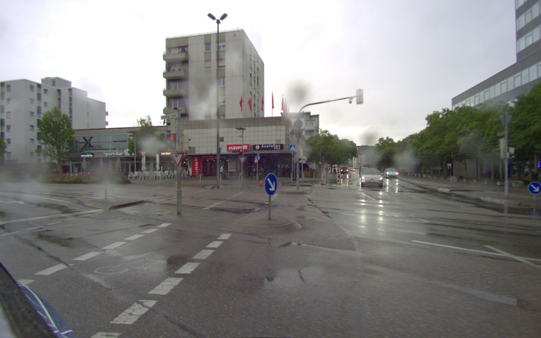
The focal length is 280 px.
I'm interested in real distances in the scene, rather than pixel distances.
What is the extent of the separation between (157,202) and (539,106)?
33.5 metres

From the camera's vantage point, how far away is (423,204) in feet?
41.7

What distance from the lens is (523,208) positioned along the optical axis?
45.7 feet

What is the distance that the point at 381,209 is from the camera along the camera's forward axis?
35.9 ft

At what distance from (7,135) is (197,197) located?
66.7 metres

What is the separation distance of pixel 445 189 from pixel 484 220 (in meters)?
14.6

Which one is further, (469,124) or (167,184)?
(469,124)

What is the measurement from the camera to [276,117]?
36362 mm

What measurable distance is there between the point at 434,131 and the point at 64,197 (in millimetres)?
53169

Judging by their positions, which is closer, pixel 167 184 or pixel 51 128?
pixel 167 184

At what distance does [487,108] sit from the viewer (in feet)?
135

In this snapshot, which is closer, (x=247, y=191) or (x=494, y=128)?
(x=247, y=191)

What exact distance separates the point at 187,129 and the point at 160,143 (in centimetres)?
535

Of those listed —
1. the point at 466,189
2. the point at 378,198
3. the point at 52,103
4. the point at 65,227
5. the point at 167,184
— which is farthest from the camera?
the point at 52,103

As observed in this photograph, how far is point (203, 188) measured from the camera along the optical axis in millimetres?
21087

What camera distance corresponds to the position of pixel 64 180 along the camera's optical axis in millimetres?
31986

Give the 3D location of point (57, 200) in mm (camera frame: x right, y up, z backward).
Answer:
(-10849, -1659, -14575)

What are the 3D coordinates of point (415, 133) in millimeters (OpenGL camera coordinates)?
(31282, 7016, -58923)

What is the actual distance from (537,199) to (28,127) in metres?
78.2

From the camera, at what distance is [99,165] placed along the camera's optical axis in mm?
42022

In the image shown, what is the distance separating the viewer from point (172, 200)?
1454 cm

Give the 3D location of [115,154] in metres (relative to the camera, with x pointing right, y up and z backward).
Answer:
(-23.95, 2.07, -44.56)

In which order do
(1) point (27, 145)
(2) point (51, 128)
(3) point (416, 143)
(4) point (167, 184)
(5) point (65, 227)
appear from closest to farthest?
(5) point (65, 227) → (4) point (167, 184) → (2) point (51, 128) → (3) point (416, 143) → (1) point (27, 145)
